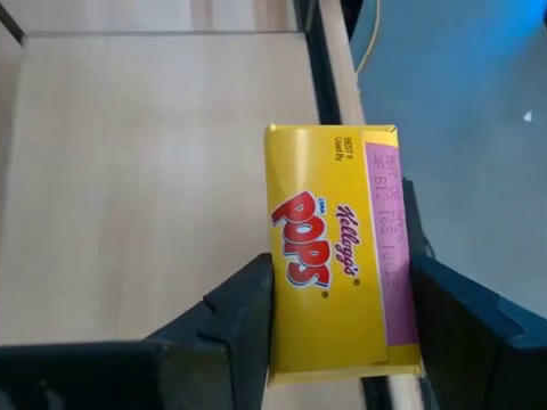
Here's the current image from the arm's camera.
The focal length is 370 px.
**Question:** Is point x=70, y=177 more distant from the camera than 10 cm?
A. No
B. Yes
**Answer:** B

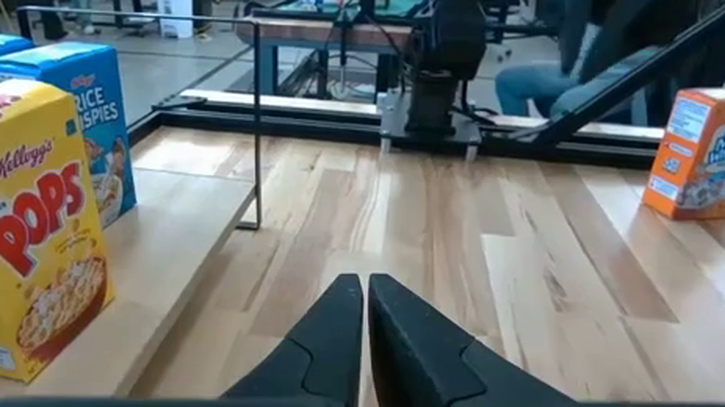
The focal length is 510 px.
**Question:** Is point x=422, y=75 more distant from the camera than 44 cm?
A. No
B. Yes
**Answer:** B

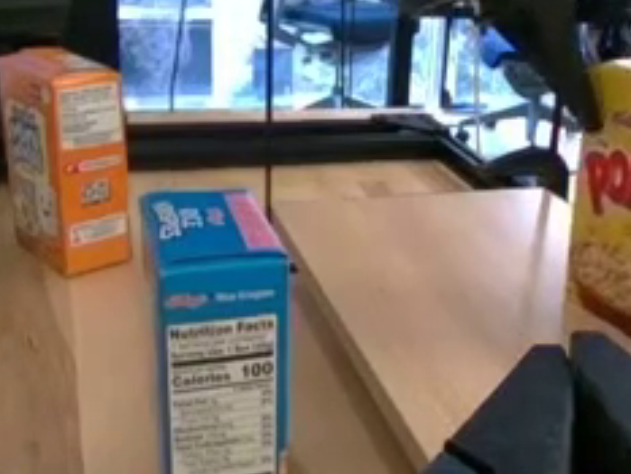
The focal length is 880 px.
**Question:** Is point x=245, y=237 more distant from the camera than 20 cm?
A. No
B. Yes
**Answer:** B

